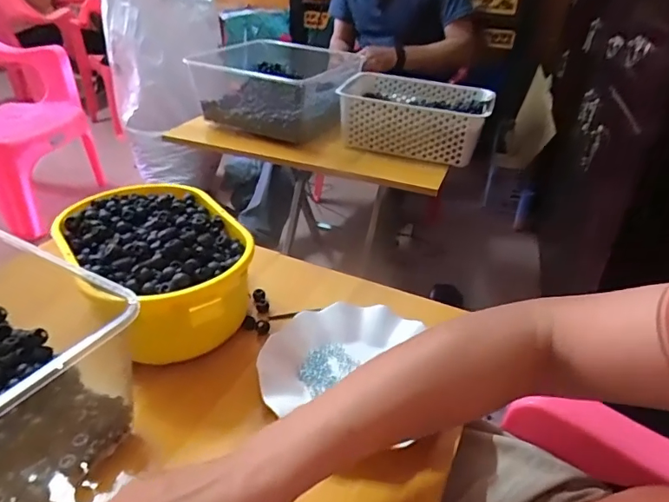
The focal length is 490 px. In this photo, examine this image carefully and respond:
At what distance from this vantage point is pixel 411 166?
99.5 cm

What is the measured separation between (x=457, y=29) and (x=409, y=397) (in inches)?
58.07

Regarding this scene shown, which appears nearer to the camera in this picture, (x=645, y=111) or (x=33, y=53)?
(x=645, y=111)

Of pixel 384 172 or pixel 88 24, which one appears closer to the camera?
pixel 384 172

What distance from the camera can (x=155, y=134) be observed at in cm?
172.1

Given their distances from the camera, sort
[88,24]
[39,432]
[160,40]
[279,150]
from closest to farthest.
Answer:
[39,432], [279,150], [160,40], [88,24]

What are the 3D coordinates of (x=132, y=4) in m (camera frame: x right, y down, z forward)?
(-0.621, -0.758, 1.523)

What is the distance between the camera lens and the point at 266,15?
1826mm

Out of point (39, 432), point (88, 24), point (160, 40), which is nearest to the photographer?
point (39, 432)

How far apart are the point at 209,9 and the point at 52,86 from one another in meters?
0.682

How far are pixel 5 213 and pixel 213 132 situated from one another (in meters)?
0.908

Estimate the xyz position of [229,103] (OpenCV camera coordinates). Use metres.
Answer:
(-0.236, -0.332, 1.106)

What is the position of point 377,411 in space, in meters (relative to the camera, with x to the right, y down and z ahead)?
(0.029, 0.109, 0.330)

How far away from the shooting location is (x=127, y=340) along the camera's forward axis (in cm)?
45.2

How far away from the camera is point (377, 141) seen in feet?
3.284

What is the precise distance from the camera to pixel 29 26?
234.4 centimetres

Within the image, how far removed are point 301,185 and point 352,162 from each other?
1.439ft

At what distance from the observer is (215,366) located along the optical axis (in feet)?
1.721

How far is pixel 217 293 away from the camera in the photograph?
0.449m

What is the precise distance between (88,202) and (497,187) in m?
1.584

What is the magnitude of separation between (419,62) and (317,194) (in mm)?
678

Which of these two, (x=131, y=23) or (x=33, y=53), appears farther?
(x=33, y=53)

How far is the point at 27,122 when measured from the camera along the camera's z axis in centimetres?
175.1
